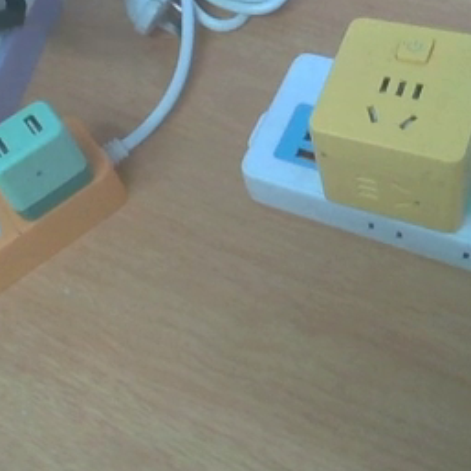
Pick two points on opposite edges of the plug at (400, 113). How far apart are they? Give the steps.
Actual size ≈ 7.7 cm
Edges: (375, 211), (423, 29)
Size in pixels = sqrt((423 - 375)^2 + (211 - 29)^2) = 188 px
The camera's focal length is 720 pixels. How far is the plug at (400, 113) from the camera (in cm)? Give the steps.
Distance = focal length * actual size / size in pixels = 720 * 7.7 / 188 = 29.5 cm
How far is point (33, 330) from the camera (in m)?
0.352
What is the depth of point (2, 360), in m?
0.346
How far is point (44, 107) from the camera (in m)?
0.331
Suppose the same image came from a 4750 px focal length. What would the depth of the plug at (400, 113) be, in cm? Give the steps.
Distance = focal length * actual size / size in pixels = 4750 * 7.7 / 188 = 194.5 cm
